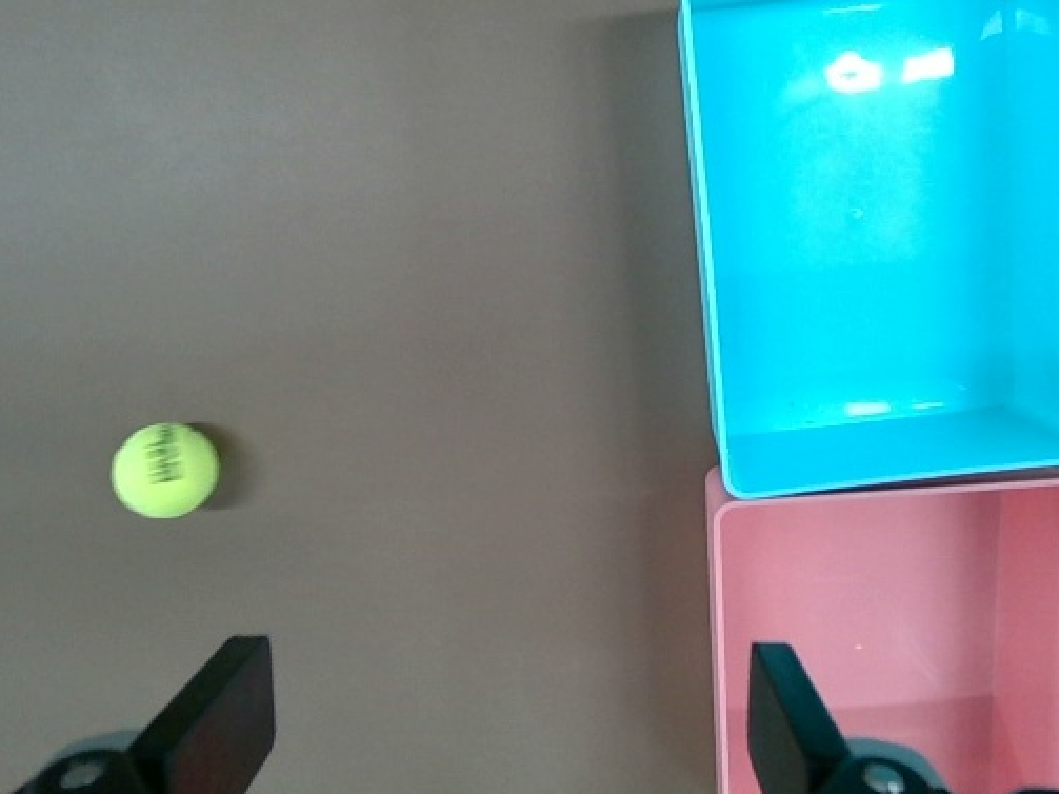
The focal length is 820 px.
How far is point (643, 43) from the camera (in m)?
0.55
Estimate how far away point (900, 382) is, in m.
0.58
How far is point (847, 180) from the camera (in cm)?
56.0
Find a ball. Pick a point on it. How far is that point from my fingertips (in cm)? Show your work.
Where the fingertips would meet: at (517, 662), depth: about 16.4 cm
Ball: at (163, 468), depth: about 56.5 cm
Forward = object depth - fingertip depth = 56.5 - 16.4 = 40.1 cm
Right of the fingertips: about -27.4 cm
Down from the fingertips: about 1.2 cm
Total distance = sqrt(forward^2 + right^2 + down^2) = sqrt(40.1^2 + (-27.4)^2 + 1.2^2) = 48.6 cm
